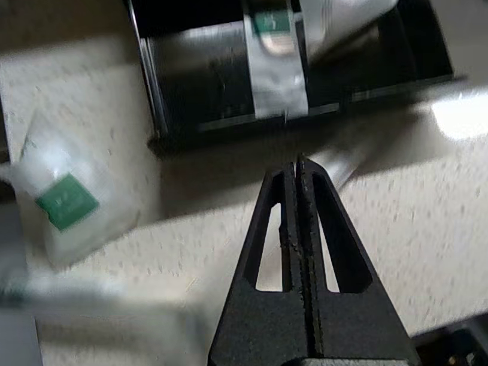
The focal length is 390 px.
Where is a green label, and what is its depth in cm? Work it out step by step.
Pixel: (66, 203)
Edge pixels: (48, 219), (84, 187)
Size in the image = √((84 - 48)² + (219 - 187)²) = 48 px
Physical size ≈ 2.8 cm
Depth = focal length × physical size / size in the image = 390 × 2.8 / 48 = 22.8 cm
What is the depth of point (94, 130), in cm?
28.3
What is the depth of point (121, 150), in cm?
28.3
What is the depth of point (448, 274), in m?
0.29
